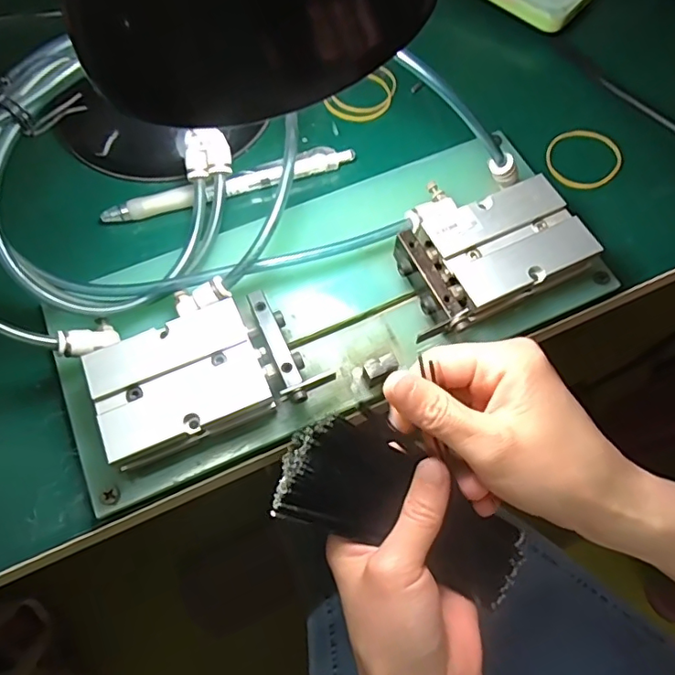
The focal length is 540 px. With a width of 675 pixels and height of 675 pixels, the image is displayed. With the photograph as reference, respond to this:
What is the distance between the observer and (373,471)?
247 mm

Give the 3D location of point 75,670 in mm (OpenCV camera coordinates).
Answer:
(-378, 481, 784)

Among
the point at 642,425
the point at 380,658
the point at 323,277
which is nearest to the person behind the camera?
the point at 380,658

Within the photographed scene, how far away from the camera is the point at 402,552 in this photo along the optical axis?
23.2 centimetres

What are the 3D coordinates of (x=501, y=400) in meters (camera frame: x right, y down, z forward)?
(0.070, 0.027, 0.231)

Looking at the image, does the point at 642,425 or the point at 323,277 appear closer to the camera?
the point at 323,277

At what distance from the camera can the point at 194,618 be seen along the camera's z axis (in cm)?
88.7

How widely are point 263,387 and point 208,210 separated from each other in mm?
110

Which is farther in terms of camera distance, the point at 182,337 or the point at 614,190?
the point at 614,190

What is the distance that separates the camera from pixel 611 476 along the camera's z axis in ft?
0.724

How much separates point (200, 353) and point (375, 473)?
97 mm

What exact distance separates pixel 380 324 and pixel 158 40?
0.546 feet

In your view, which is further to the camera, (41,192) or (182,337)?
(41,192)

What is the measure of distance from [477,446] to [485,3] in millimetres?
324

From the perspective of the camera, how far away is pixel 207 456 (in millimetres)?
252

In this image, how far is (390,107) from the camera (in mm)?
349

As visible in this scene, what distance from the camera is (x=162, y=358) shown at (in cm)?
25.2

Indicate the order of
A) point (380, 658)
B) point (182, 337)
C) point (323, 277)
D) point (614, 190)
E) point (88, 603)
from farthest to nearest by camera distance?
point (88, 603) → point (614, 190) → point (323, 277) → point (182, 337) → point (380, 658)

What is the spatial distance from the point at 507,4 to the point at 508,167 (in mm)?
166

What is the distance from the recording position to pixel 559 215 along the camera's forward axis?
28.1 cm

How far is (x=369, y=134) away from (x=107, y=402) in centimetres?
22.3

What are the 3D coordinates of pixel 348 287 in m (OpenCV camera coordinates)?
(0.006, -0.026, 0.288)

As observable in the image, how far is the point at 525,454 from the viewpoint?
213mm
